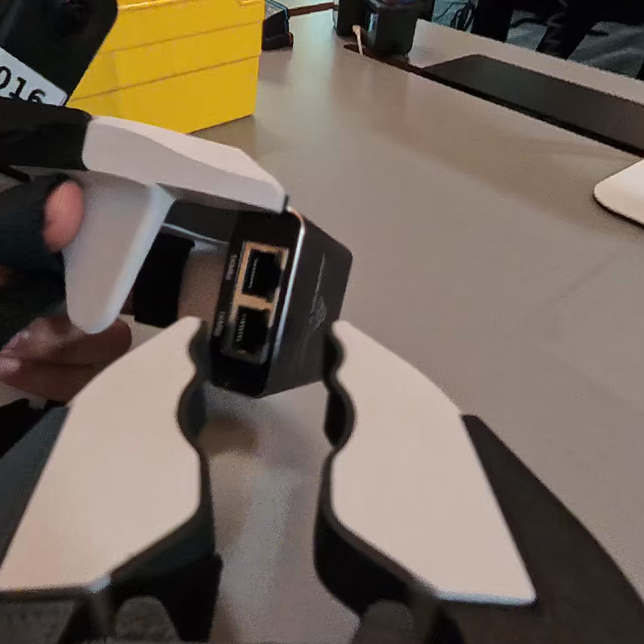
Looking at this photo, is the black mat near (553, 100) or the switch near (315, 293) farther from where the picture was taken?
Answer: the black mat
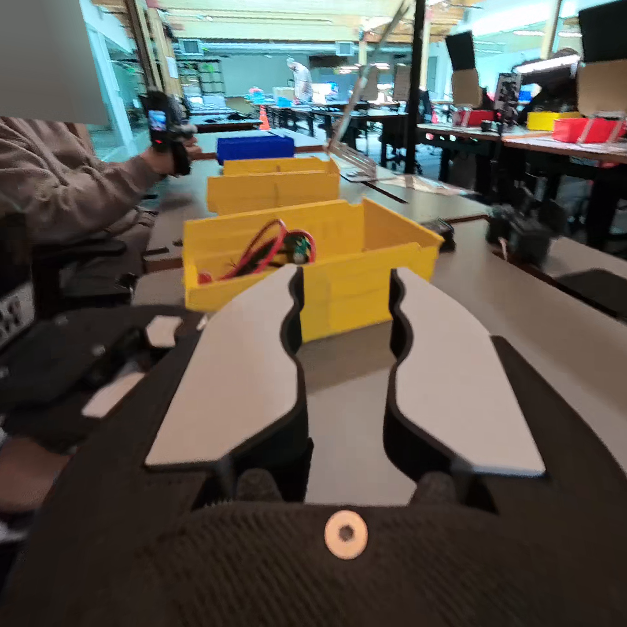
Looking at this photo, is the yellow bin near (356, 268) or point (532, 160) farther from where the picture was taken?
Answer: point (532, 160)
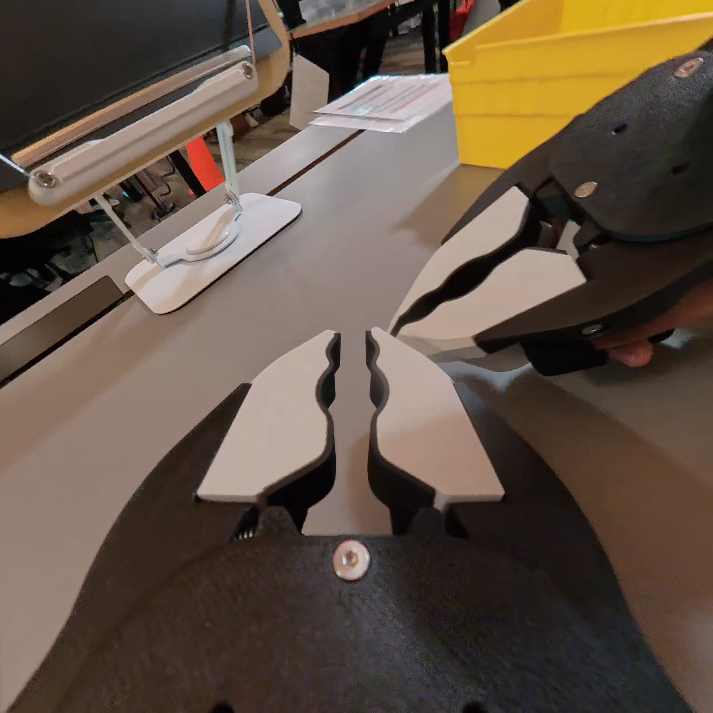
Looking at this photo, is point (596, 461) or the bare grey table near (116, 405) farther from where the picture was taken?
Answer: the bare grey table near (116, 405)
